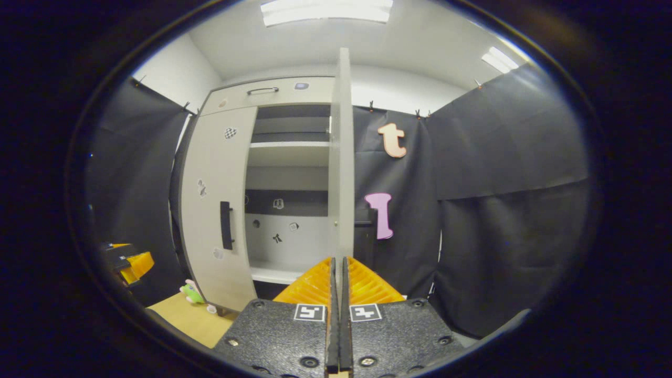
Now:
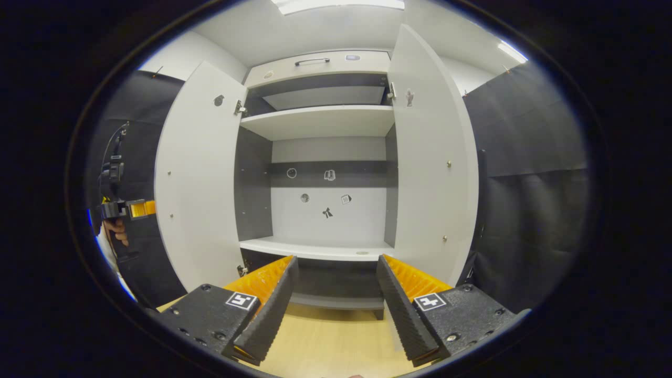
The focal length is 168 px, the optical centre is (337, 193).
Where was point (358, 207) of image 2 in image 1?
[305, 234]
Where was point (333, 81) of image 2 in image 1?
[281, 112]
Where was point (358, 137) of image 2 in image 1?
[306, 167]
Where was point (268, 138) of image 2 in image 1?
hidden
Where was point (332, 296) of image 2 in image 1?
hidden
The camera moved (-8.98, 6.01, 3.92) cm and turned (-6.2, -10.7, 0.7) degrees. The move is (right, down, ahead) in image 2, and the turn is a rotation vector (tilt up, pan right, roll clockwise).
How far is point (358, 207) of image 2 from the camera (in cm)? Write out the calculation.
Match in image 1: (305, 234)
Lens distortion: too large to triangulate
Estimated depth ≈ 70.2 cm
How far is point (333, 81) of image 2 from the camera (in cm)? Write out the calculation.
Match in image 1: (281, 112)
Lens distortion: too large to triangulate
Estimated depth ≈ 44.2 cm
